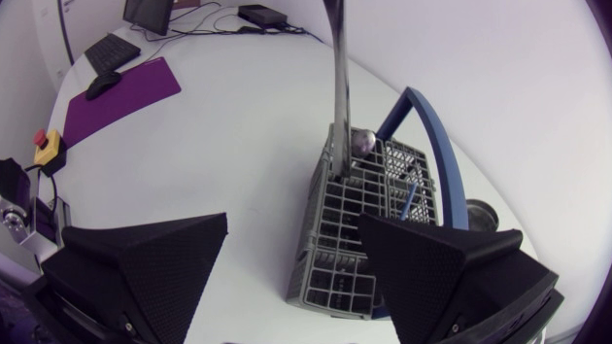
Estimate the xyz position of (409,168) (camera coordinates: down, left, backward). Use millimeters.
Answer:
(-3, -137, -271)

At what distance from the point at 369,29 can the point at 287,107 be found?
42.5 centimetres

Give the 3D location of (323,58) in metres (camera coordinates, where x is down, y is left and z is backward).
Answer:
(-0.371, -0.059, -0.659)

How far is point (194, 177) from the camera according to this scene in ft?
1.065

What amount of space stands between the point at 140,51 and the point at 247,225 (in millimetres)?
696

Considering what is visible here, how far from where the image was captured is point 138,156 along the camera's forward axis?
12.48 inches

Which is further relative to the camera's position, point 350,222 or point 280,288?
point 280,288

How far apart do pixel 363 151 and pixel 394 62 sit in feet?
1.698

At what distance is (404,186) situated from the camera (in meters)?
0.255

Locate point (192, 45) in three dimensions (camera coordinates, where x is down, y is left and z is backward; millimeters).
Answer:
(-427, 380, -586)

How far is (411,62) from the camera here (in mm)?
551

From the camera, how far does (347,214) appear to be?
207mm

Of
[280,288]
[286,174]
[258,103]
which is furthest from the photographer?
[258,103]

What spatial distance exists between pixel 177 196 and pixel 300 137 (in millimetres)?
248

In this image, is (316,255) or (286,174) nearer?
(316,255)

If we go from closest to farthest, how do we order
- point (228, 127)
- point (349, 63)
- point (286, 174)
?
point (286, 174)
point (228, 127)
point (349, 63)

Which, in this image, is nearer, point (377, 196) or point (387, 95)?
point (377, 196)

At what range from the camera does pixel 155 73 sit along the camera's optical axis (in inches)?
18.24

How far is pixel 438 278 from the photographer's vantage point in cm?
4.8

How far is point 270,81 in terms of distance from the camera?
51.9cm

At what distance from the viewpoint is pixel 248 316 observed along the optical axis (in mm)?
228

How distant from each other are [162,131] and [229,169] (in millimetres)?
171

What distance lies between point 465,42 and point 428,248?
0.625 m
